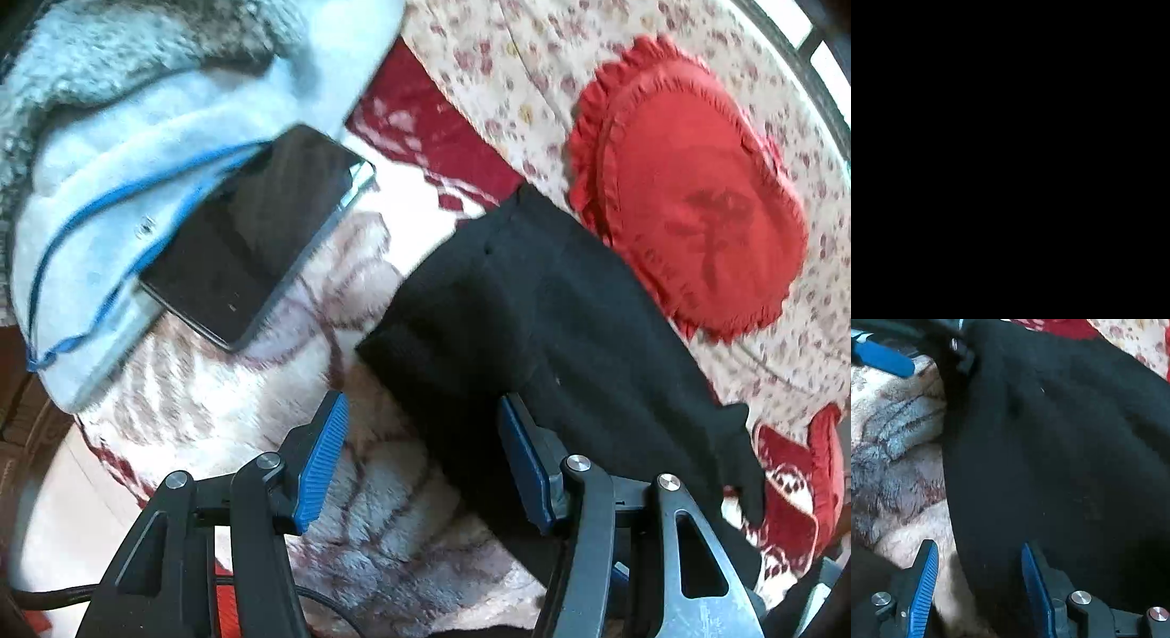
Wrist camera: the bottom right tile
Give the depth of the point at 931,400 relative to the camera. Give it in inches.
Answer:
Roughly 8.1in
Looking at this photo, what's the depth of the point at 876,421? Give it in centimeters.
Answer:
Roughly 20.3cm
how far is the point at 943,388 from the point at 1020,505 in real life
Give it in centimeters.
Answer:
Roughly 13.1cm
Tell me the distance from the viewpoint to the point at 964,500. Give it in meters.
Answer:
Roughly 0.145m
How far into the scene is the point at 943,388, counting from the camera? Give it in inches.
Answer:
Roughly 8.3in
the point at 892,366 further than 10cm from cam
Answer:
Yep
